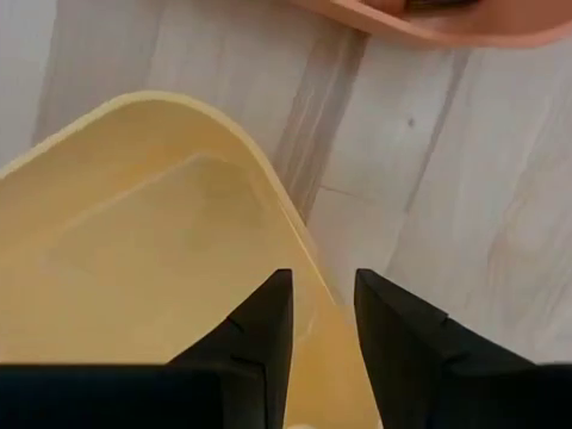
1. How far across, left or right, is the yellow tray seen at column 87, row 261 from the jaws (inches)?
4.3 in to the left.
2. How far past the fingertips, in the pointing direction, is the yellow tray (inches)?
Approx. 2.8 in.
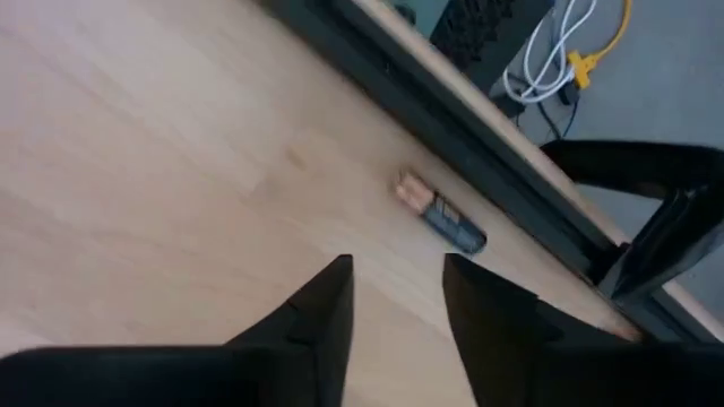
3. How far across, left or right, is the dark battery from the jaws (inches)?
0.5 in to the right.
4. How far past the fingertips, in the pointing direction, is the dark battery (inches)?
Approx. 2.0 in.
